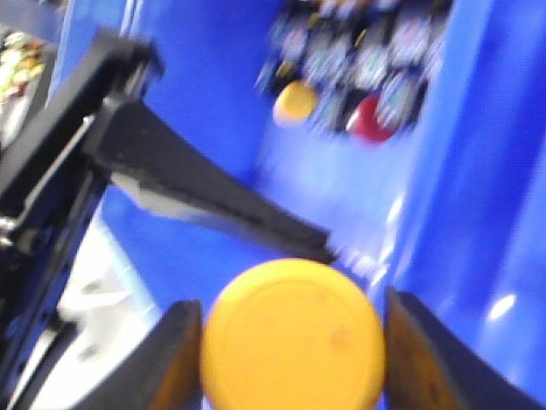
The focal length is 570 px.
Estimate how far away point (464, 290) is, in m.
0.177
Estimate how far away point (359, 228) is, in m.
0.427
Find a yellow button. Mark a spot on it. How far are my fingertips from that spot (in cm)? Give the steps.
Where the fingertips would meet: pixel (293, 339), depth ≈ 11.7 cm
Yellow button: pixel (292, 353), depth ≈ 10.5 cm
Forward = object depth - fingertip depth = 10.5 - 11.7 = -1.2 cm
Right of the fingertips ≈ 0.0 cm
Down from the fingertips ≈ -0.1 cm
Distance = sqrt(forward^2 + right^2 + down^2) = sqrt((-1.2)^2 + 0.0^2 + (-0.1)^2) = 1.2 cm
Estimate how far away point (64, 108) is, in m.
0.158
